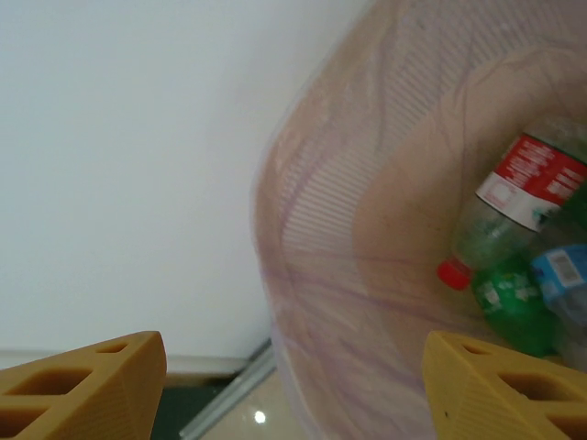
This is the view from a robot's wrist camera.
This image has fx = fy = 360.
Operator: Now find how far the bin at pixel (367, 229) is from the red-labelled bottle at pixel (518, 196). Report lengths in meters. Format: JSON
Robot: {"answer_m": 0.131}
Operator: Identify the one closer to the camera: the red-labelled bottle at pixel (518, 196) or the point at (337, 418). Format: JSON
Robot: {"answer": "point at (337, 418)"}
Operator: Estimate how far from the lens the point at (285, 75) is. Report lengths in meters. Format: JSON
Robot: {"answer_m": 0.388}
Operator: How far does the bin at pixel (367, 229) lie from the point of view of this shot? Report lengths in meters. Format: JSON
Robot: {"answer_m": 0.351}
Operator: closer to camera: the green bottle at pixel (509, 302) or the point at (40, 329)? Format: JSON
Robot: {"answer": "green bottle at pixel (509, 302)"}
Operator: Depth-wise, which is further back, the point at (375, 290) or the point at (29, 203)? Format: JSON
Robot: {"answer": "point at (29, 203)"}
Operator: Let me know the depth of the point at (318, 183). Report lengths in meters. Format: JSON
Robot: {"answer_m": 0.305}
